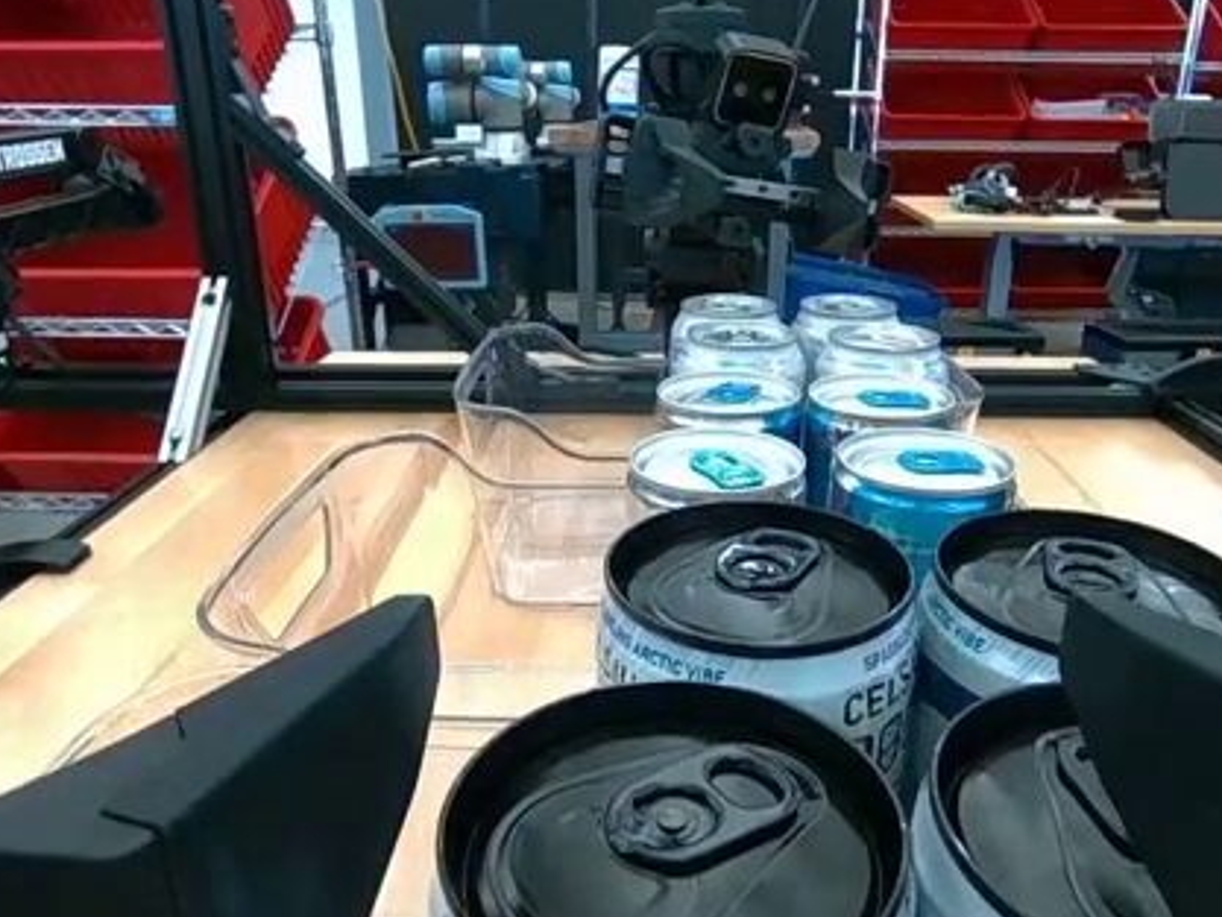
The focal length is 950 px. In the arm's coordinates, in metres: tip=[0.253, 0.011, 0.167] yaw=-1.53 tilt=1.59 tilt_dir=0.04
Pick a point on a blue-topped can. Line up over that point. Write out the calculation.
Blue-topped can: at (921, 479)
Going straight down, the gripper lands at: (748, 823)
Gap right in the picture ~ 0.062 m
Gap up in the picture ~ 0.157 m
Picture right, in the arm's axes = (cos(yaw), sin(yaw)) = (cos(-1.53), sin(-1.53)) = (0.041, -0.999)
Picture up, in the arm's axes = (-sin(yaw), cos(yaw)) = (0.999, 0.041)
Move = gap right * picture right + gap up * picture up = 0.062 * (0.041, -0.999) + 0.157 * (0.999, 0.041) = (0.159, -0.056) m
New position = tip + move = (0.253, 0.011) + (0.159, -0.056) = (0.412, -0.045) m
Distance to move = sqrt(0.159**2 + (-0.056)**2) = 0.169 m
Already lined up (within 0.02 m)? 0.169 >= 0.02, so no
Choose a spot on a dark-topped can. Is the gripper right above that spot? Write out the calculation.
Dark-topped can: at (672, 842)
Going straight down, the gripper lands at: (748, 823)
Gap right in the picture ~ -0.009 m
Gap up in the picture ~ -0.003 m
Picture right, in the arm's axes = (cos(yaw), sin(yaw)) = (cos(-1.53), sin(-1.53)) = (0.041, -0.999)
Picture up, in the arm's axes = (-sin(yaw), cos(yaw)) = (0.999, 0.041)
Move = gap right * picture right + gap up * picture up = -0.009 * (0.041, -0.999) + (-0.003) * (0.999, 0.041) = (-0.003, 0.009) m
New position = tip + move = (0.253, 0.011) + (-0.003, 0.009) = (0.250, 0.020) m
Distance to move = sqrt((-0.003)**2 + 0.009**2) = 0.009 m
Lined up (within 0.02 m)? 0.009 < 0.02, so yes
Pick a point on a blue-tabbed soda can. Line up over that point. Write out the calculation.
Blue-tabbed soda can: at (704, 399)
Going straight down, the gripper lands at: (748, 823)
Gap right in the picture ~ 0.005 m (measured in the arm's xy plane; from this camera angle, the point appears left of the landing spot)
Gap up in the picture ~ 0.233 m
Picture right, in the arm's axes = (cos(yaw), sin(yaw)) = (cos(-1.53), sin(-1.53)) = (0.041, -0.999)
Picture up, in the arm's axes = (-sin(yaw), cos(yaw)) = (0.999, 0.041)
Move = gap right * picture right + gap up * picture up = 0.005 * (0.041, -0.999) + 0.233 * (0.999, 0.041) = (0.233, 0.005) m
New position = tip + move = (0.253, 0.011) + (0.233, 0.005) = (0.486, 0.016) m
Distance to move = sqrt(0.233**2 + 0.005**2) = 0.233 m
Already lined up (within 0.02 m)? 0.233 >= 0.02, so no
